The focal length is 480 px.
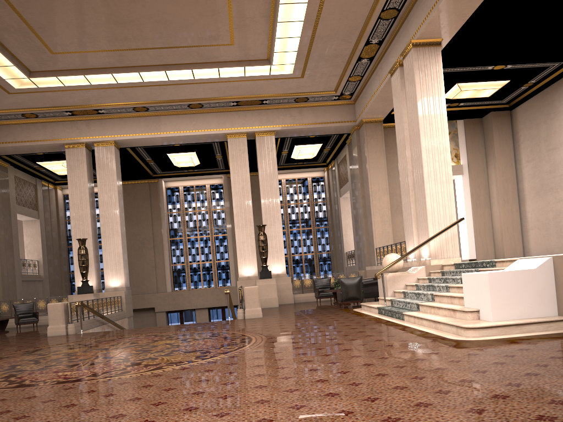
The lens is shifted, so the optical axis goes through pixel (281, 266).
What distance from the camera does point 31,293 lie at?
20.6 metres

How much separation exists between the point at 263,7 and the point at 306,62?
3164mm

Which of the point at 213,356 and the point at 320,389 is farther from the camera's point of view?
the point at 213,356

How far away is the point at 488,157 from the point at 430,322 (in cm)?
1285

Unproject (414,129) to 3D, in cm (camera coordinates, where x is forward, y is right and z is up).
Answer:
(1189, 326, 336)

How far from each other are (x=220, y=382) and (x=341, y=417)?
1.79 metres

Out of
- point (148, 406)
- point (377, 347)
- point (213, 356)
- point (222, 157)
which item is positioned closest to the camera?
point (148, 406)

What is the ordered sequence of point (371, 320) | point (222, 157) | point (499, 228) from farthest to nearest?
point (222, 157)
point (499, 228)
point (371, 320)

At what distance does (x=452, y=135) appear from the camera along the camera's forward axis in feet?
60.1

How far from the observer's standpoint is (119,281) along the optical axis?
17.3 m

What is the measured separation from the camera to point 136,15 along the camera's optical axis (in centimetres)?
1144

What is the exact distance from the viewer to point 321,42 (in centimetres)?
1331

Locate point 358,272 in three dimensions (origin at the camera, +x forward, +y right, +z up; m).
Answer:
(17.99, 2.85, -0.21)

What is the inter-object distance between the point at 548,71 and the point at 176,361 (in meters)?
14.4

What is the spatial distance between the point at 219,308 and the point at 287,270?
400 centimetres

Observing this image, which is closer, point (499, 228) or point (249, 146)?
point (499, 228)

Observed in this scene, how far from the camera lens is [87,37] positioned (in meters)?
12.3

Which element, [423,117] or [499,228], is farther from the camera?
[499,228]

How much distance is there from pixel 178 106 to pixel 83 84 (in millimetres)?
3284

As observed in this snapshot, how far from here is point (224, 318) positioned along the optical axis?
24267 millimetres

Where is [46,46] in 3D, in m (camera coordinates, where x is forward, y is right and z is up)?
(12.56, -6.09, 5.70)

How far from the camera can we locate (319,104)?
58.3 feet

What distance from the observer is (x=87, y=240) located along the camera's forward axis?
17257mm
